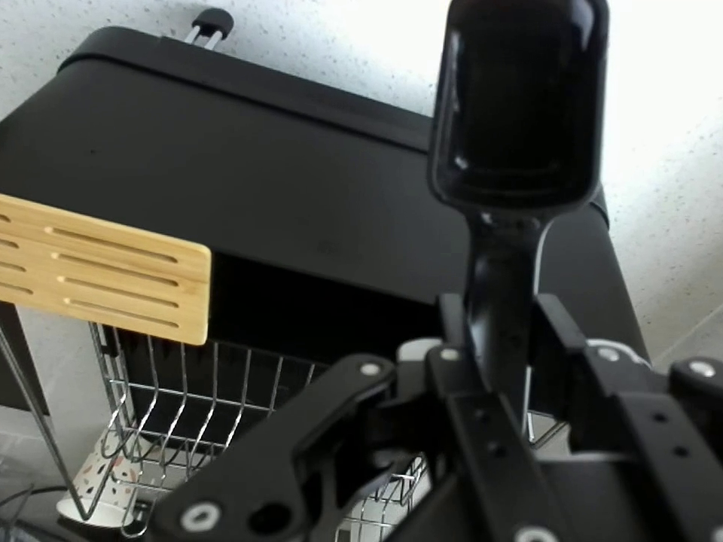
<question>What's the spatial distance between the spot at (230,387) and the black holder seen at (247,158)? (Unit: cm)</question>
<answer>30.3</answer>
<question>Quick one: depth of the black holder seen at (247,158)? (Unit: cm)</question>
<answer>24.6</answer>
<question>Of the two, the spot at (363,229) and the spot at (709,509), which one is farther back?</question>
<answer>spot at (363,229)</answer>
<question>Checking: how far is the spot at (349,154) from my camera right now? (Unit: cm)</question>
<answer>26.7</answer>
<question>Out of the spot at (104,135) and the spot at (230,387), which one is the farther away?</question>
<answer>spot at (230,387)</answer>
